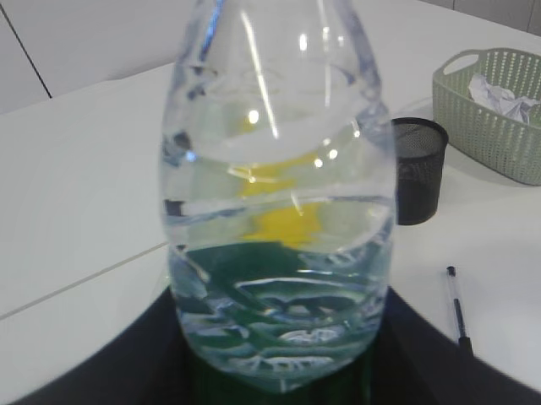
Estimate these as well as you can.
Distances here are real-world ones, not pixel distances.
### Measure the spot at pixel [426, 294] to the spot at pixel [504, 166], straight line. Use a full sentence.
The straight-line distance between the spot at pixel [426, 294] and the spot at pixel [504, 166] is 0.215m.

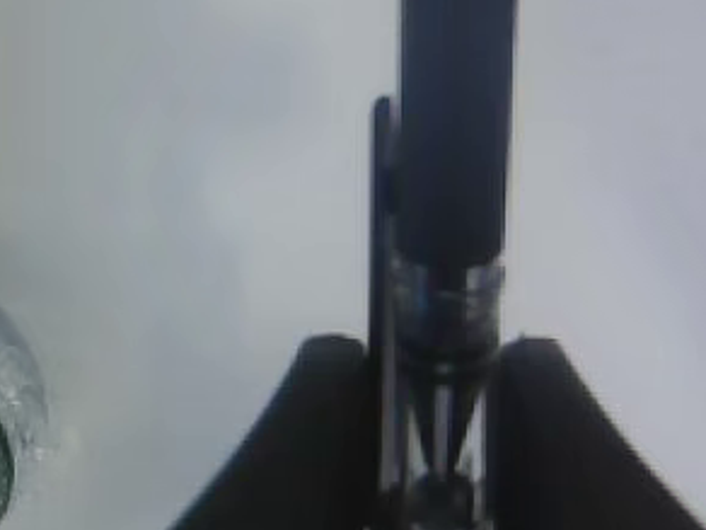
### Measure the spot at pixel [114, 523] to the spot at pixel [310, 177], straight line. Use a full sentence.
The straight-line distance between the spot at pixel [114, 523] and the spot at pixel [310, 177] is 0.126m.

